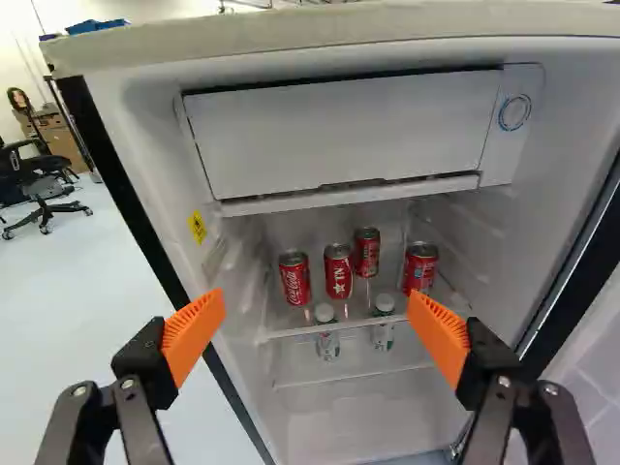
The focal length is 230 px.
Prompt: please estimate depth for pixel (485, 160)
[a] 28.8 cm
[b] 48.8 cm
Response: [a]

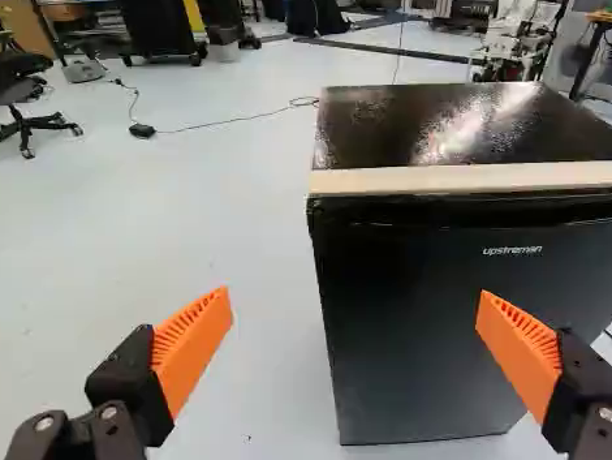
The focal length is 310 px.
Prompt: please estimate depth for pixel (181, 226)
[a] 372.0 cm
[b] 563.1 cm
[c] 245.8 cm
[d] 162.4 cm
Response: [d]

